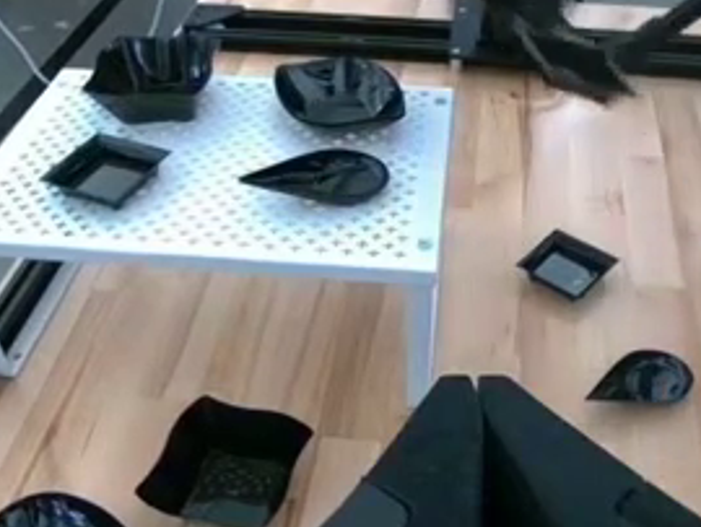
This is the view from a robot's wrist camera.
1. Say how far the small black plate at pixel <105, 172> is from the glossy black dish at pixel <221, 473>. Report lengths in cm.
21.0
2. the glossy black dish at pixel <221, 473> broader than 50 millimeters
yes
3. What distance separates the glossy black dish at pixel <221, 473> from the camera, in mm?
531
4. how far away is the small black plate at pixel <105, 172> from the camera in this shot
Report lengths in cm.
55.1
